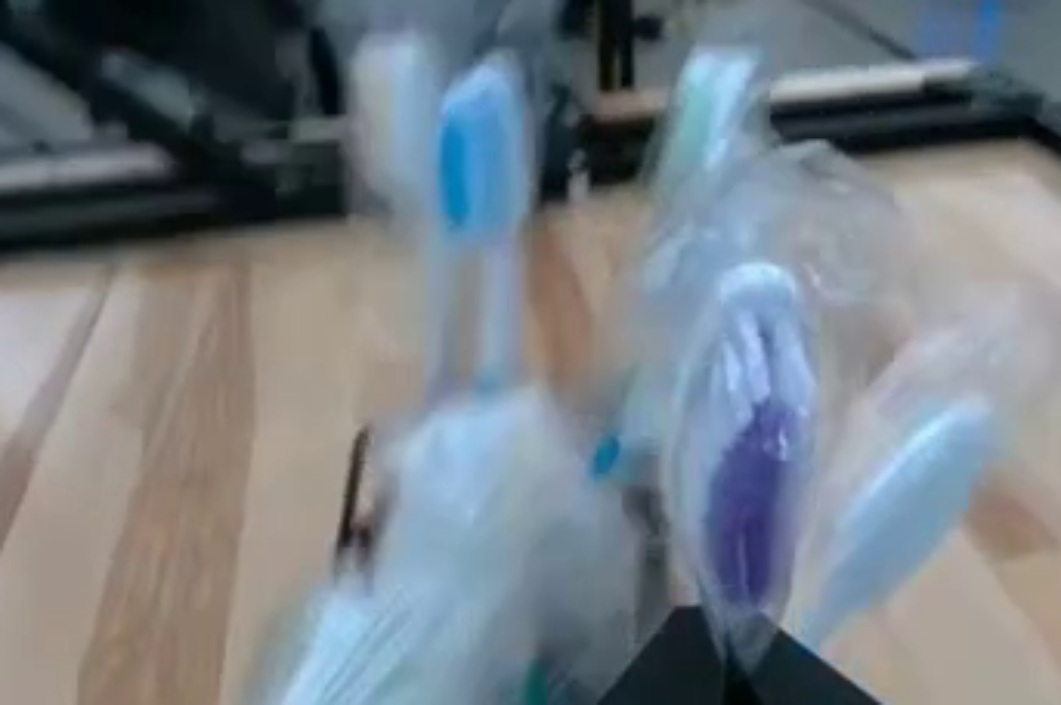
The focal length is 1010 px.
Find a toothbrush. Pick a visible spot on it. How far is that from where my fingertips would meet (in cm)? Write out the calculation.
Where the fingertips would meet: at (721, 648), depth ≈ 10.9 cm
Toothbrush: at (487, 128), depth ≈ 17.6 cm
Forward = object depth - fingertip depth = 17.6 - 10.9 = 6.7 cm
Right of the fingertips ≈ -3.4 cm
Down from the fingertips ≈ -8.0 cm
Straight-line distance = √(forward² + right² + down²) = √(6.7² + (-3.4)² + (-8.0)²) = 11.0 cm
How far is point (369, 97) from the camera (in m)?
0.18
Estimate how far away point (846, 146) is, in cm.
66.1
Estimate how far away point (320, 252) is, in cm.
57.9
